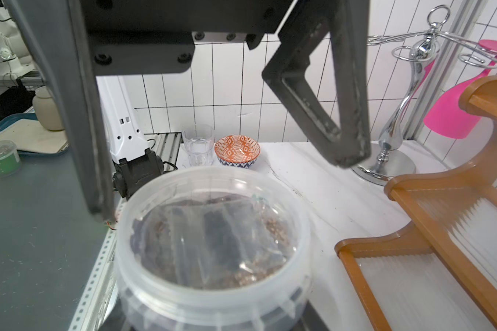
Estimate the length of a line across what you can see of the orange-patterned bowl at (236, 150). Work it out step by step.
True span ≈ 12.0 cm
Edge pixels: (214, 147), (259, 154)
Span in pixels = √((259 - 214)² + (154 - 147)²) = 46 px
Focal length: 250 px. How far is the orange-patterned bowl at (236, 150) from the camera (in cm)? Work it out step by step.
Depth = focal length × true span / span in pixels = 250 × 12.0 / 46 = 65.2 cm
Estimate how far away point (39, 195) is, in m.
0.601
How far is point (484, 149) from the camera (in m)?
0.332
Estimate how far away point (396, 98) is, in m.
0.737
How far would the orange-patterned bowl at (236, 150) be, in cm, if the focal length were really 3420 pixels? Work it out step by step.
Depth = focal length × true span / span in pixels = 3420 × 12.0 / 46 = 892.2 cm
